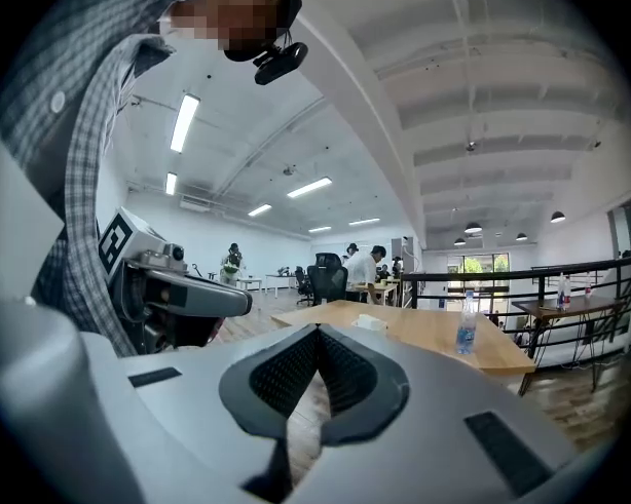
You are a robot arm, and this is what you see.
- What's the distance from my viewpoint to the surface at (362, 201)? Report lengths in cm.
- 533.6 centimetres.
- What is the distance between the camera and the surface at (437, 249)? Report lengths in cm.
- 521.4 centimetres.
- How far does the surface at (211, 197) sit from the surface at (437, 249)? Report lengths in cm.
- 836.5 centimetres.
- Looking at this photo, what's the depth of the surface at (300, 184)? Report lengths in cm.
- 437.1 centimetres.
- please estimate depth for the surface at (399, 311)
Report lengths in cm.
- 99.1 centimetres.
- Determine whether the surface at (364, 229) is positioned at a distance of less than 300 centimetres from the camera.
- No.
